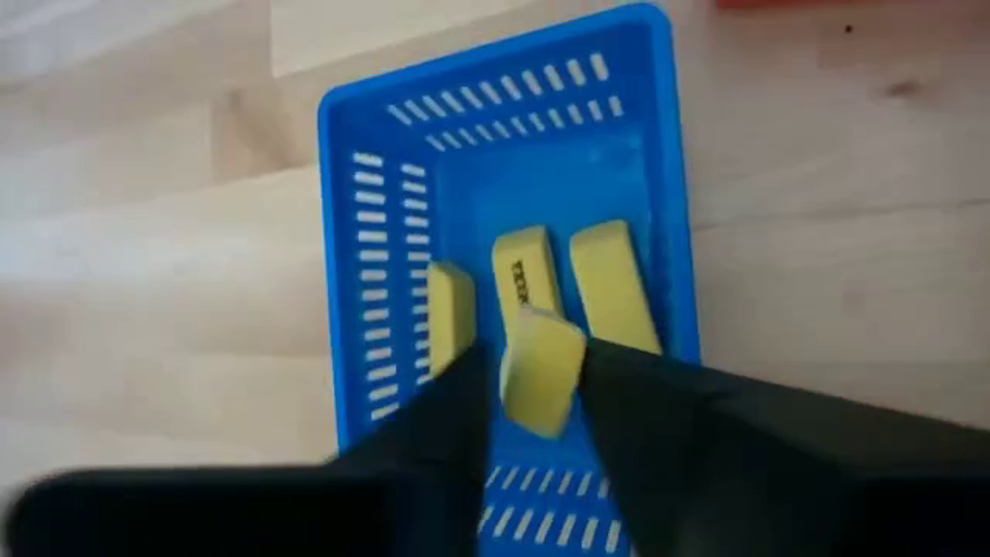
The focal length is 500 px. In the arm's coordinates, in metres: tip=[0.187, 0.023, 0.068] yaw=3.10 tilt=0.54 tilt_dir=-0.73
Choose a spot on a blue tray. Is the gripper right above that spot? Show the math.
Blue tray: pixel (511, 136)
Going straight down, the gripper lands at: (541, 362)
Offset right in the image: about -0.038 m
Offset up in the image: about 0.068 m
Image right, in the arm's axes = (cos(yaw), sin(yaw)) = (cos(3.10), sin(3.10)) = (-0.999, 0.042)
Image up, in the arm's axes = (-sin(yaw), cos(yaw)) = (-0.042, -0.999)
Move = offset right * image right + offset up * image up = -0.038 * (-0.999, 0.042) + 0.068 * (-0.042, -0.999) = (0.035, -0.070) m
New position = tip + move = (0.187, 0.023) + (0.035, -0.070) = (0.222, -0.047) m
Length of the move = sqrt(0.035^2 + (-0.070)^2) = 0.078 m
Lined up (within 0.02 m)? 0.078 >= 0.02, so no
